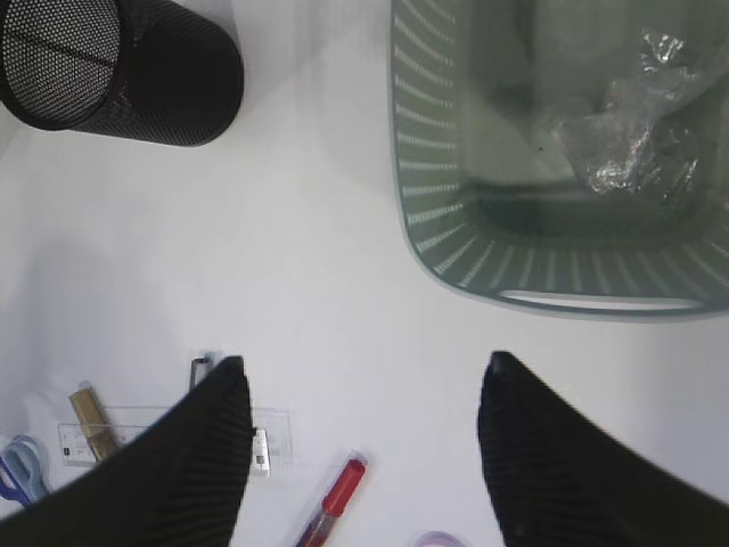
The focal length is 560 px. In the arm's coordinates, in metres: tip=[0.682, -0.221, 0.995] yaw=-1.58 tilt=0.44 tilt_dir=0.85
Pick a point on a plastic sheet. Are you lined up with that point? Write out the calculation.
Plastic sheet: at (632, 127)
Where the gripper would land: (446, 279)
Gap right in the picture ≈ 0.069 m
Gap up in the picture ≈ 0.061 m
Picture right, in the arm's axes = (cos(yaw), sin(yaw)) = (cos(-1.58), sin(-1.58)) = (-0.009, -1.000)
Picture up, in the arm's axes = (-sin(yaw), cos(yaw)) = (1.000, -0.009)
Move = gap right · picture right + gap up · picture up = 0.069 · (-0.009, -1.000) + 0.061 · (1.000, -0.009) = (0.060, -0.070) m
Goal = tip + move = (0.682, -0.221) + (0.060, -0.070) = (0.742, -0.291) m
Distance to move = √(0.060² + (-0.070)²) = 0.092 m
Lined up (within 0.02 m)? 0.092 ≥ 0.02, so no
